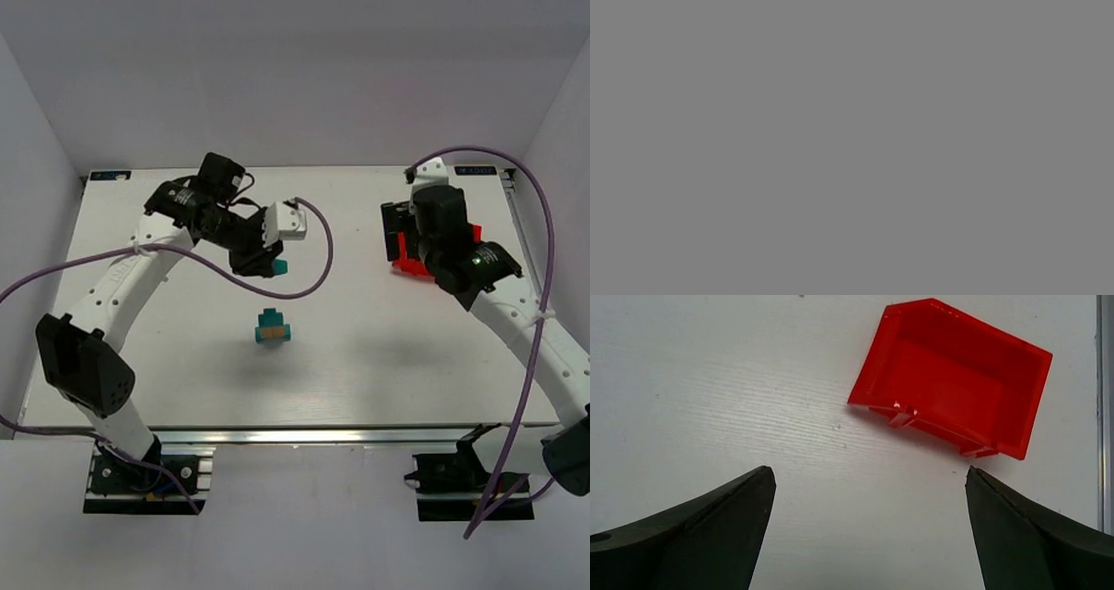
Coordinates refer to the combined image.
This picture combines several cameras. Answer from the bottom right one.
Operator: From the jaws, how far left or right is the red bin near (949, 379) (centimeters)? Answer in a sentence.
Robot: The lateral shift required before the jaws line up with the red bin near (949, 379) is 8 cm to the right.
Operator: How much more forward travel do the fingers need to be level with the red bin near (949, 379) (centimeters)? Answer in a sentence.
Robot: The approach-axis offset between the TCP and the red bin near (949, 379) is 24 cm.
